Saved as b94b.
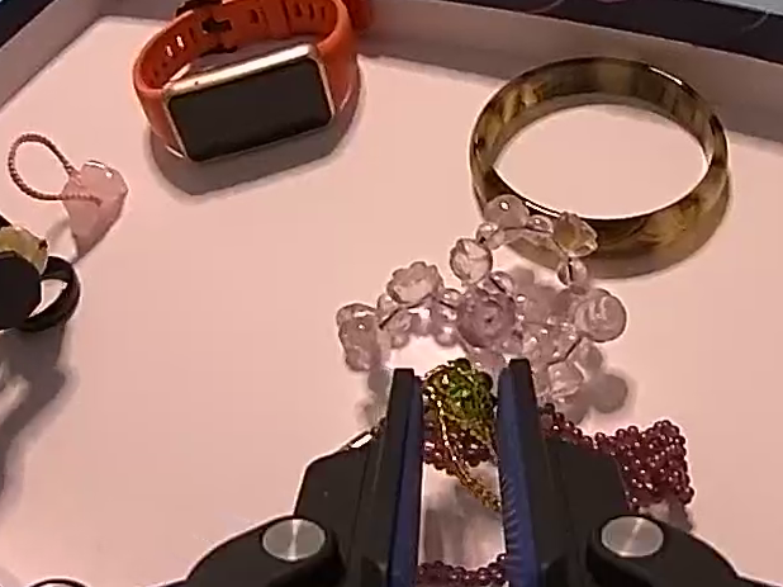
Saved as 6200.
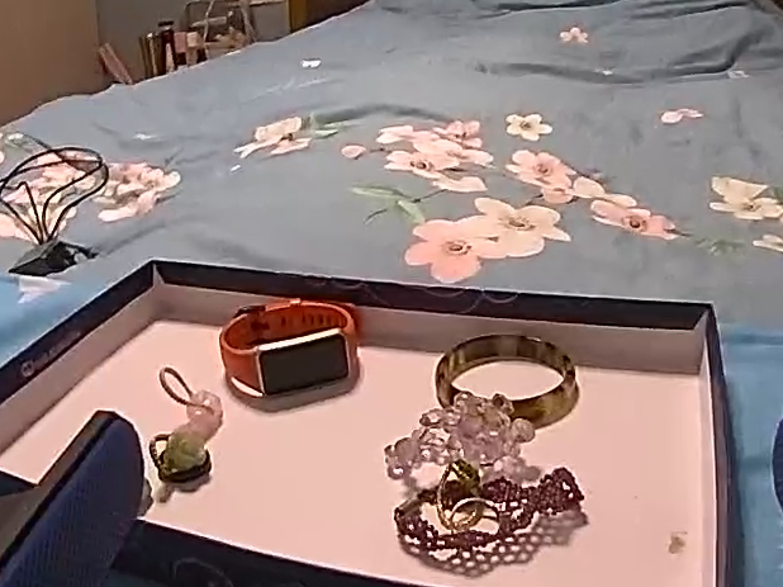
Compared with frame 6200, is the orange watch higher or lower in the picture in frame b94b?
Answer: higher
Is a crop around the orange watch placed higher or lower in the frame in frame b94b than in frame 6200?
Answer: higher
